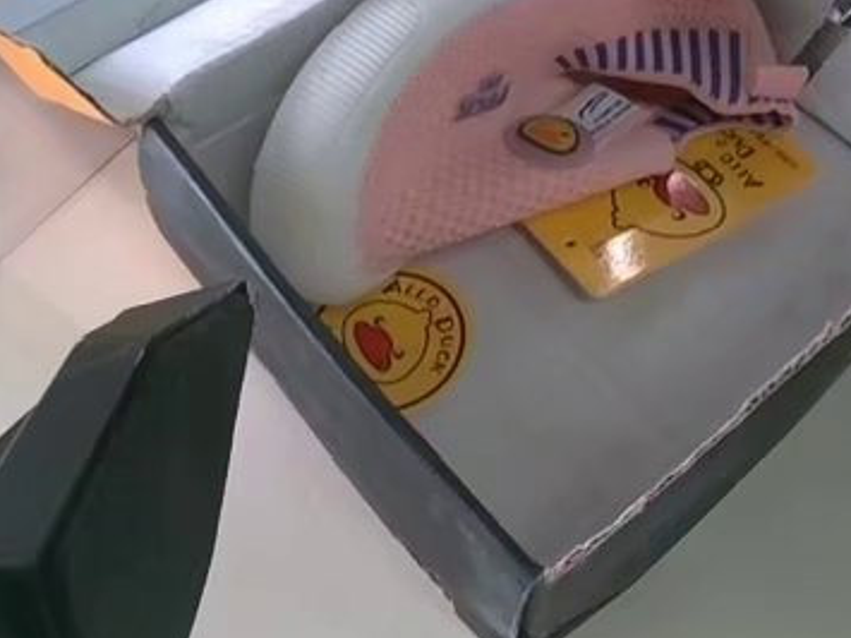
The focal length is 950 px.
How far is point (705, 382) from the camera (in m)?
0.243
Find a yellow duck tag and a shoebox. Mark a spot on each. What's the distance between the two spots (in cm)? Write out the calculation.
Yellow duck tag: pixel (610, 241), depth ≈ 25.6 cm
Shoebox: pixel (540, 432), depth ≈ 23.6 cm
Gap in the image plane ≈ 5.2 cm
Depth gap = 25.6 − 23.6 = 2.0 cm
Total distance = √(gap in the image plane² + depth gap²) = √(5.2² + 2.0²) = 5.6 cm
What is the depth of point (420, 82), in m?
0.225
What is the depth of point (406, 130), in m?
0.226
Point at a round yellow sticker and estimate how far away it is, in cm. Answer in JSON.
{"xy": [408, 332], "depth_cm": 24.9}
